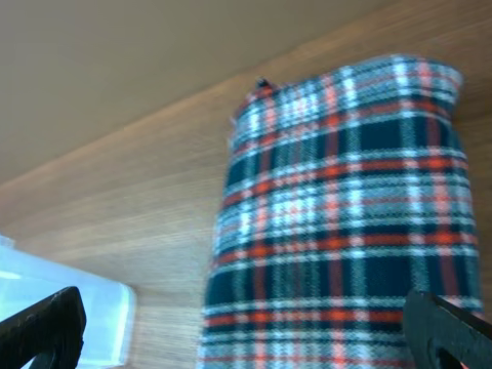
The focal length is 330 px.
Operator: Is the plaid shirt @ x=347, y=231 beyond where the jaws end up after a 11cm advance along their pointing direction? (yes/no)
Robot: no
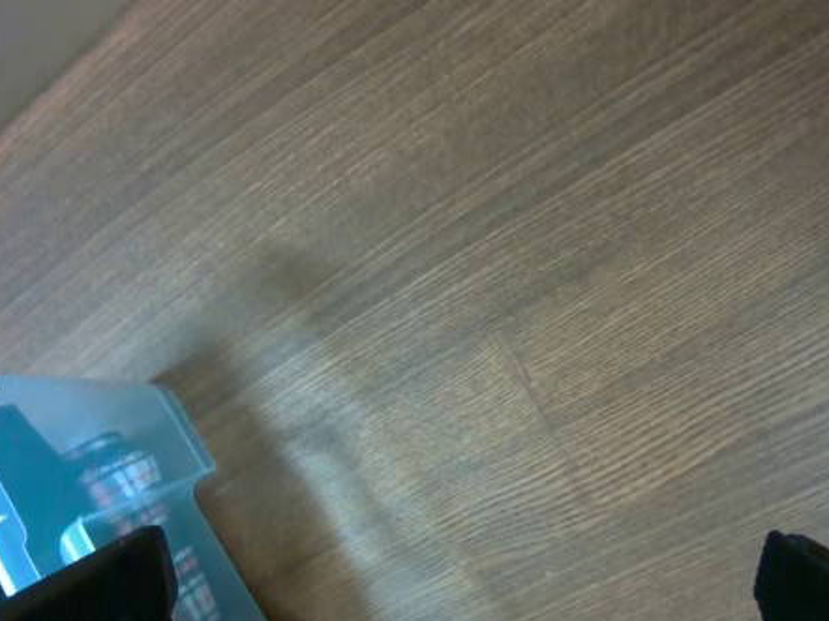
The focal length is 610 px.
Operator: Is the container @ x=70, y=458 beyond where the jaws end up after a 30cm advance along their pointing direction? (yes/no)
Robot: no
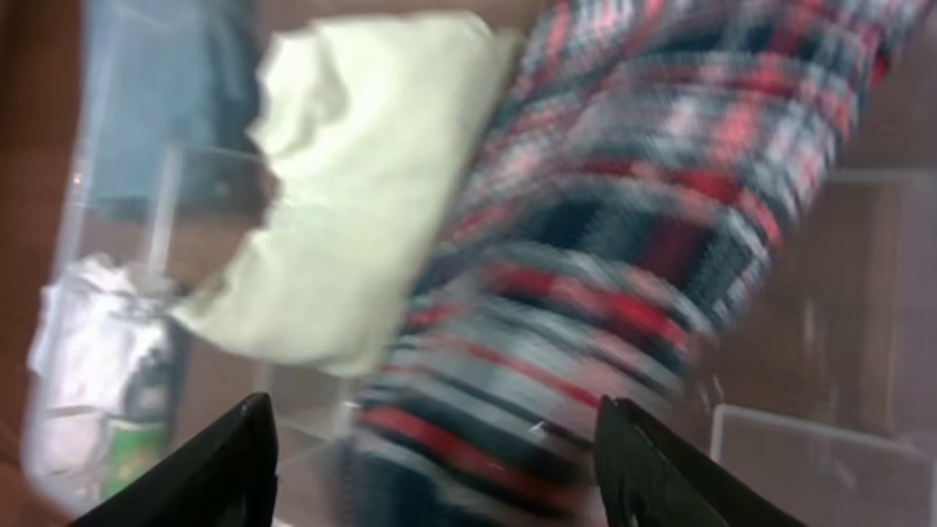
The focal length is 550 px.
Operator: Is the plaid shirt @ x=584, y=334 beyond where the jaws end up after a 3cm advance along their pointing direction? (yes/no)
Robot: yes
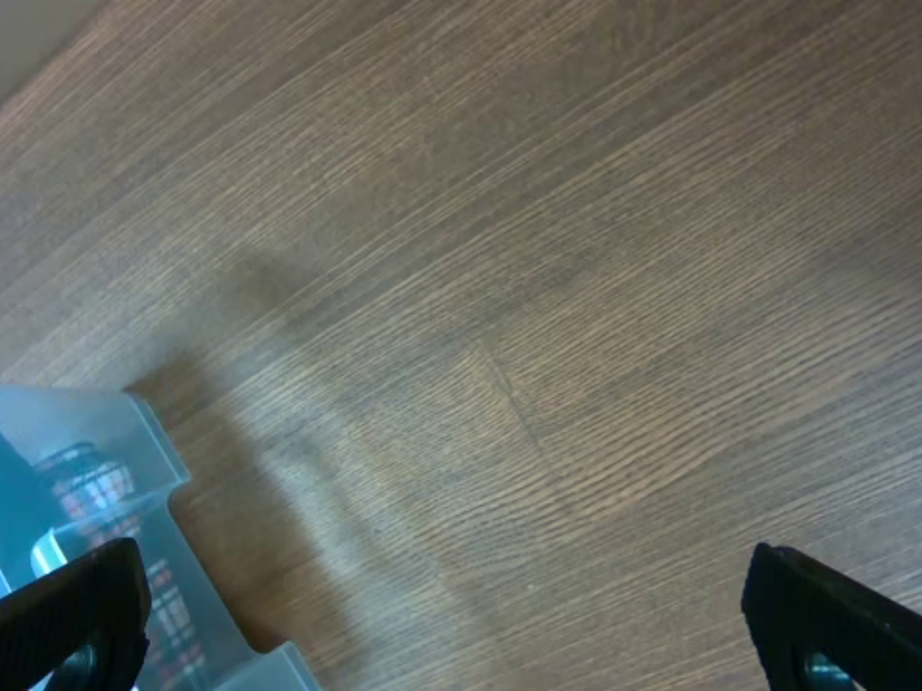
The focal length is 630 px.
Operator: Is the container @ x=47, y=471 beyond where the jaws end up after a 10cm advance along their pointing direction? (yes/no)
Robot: yes
